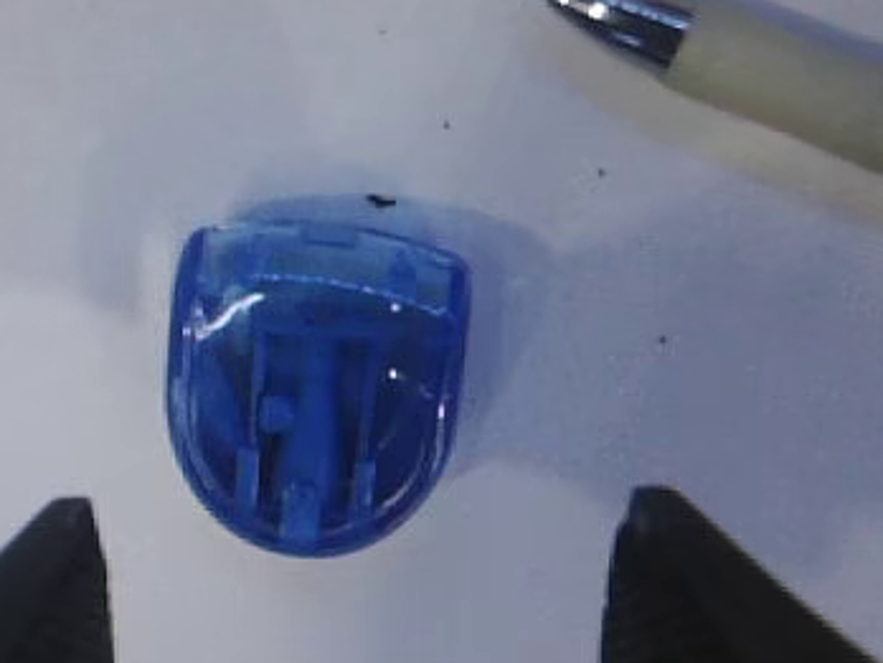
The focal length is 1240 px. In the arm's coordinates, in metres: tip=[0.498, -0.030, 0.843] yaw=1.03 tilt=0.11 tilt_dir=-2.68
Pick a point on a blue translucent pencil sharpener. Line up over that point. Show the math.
Blue translucent pencil sharpener: at (318, 339)
Going straight down, the gripper lands at: (368, 378)
Gap right in the image ≈ -0.006 m
Gap up in the image ≈ 0.004 m
Image right, in the arm's axes = (cos(yaw), sin(yaw)) = (cos(1.03), sin(1.03)) = (0.515, 0.857)
Image up, in the arm's axes = (-sin(yaw), cos(yaw)) = (-0.857, 0.515)
Move = gap right × image right + gap up × image up = -0.006 × (0.515, 0.857) + 0.004 × (-0.857, 0.515) = (-0.007, -0.003) m
New position = tip + move = (0.498, -0.030) + (-0.007, -0.003) = (0.491, -0.033) m
Length of the move = √((-0.007)² + (-0.003)²) = 0.008 m
Already lined up (within 0.02 m)? 0.008 < 0.02, so yes
